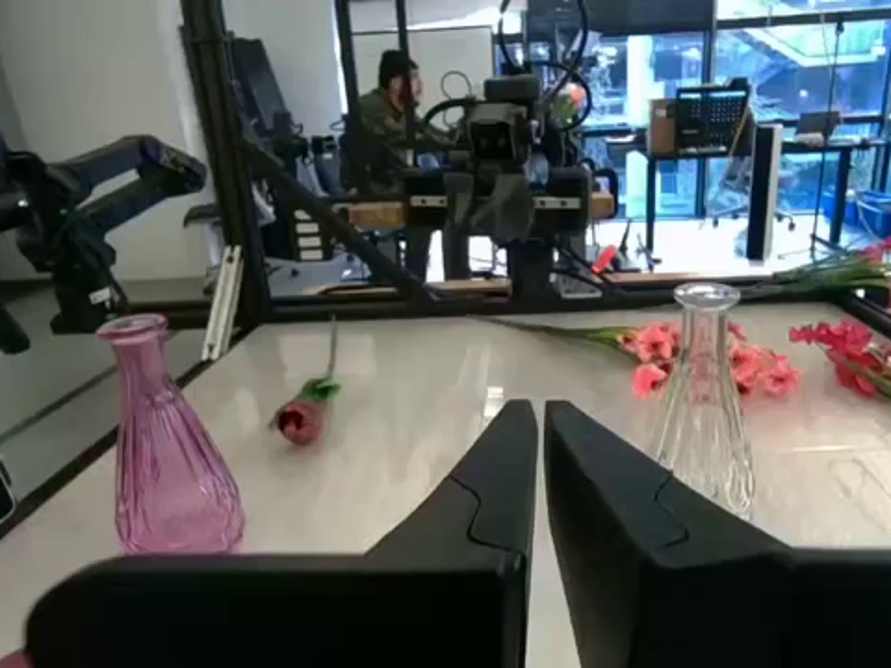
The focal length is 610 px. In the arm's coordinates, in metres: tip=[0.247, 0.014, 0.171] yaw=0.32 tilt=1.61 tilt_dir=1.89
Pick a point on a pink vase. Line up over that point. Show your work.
Pink vase: at (180, 516)
Spot straight below the gripper: below the image
Offset right in the image ≈ -0.196 m
Offset up in the image ≈ 0.194 m
Image right, in the arm's axes = (cos(yaw), sin(yaw)) = (cos(0.32), sin(0.32)) = (0.949, 0.315)
Image up, in the arm's axes = (-sin(yaw), cos(yaw)) = (-0.315, 0.949)
Move = offset right · image right + offset up · image up = -0.196 · (0.949, 0.315) + 0.194 · (-0.315, 0.949) = (-0.247, 0.122) m
Target = tip + move = (0.247, 0.014) + (-0.247, 0.122) = (0.000, 0.136) m
Length of the move = √((-0.247)² + 0.122²) = 0.275 m
Lined up to begin with (within 0.02 m)? 0.275 ≥ 0.02, so no
